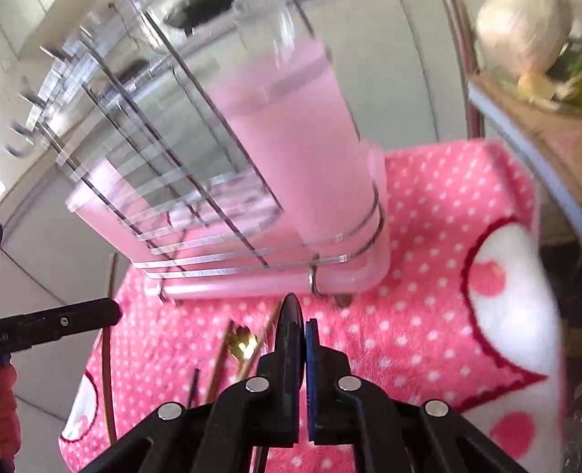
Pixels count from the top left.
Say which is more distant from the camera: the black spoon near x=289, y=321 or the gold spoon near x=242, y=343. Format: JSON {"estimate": "gold spoon"}
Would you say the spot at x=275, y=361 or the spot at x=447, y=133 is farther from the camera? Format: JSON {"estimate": "spot at x=447, y=133"}
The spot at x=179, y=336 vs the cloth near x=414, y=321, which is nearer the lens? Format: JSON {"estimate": "cloth near x=414, y=321"}
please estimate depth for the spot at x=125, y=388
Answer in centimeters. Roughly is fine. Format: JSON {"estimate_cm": 24}
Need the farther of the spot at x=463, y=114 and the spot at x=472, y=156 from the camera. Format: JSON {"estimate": "spot at x=463, y=114"}
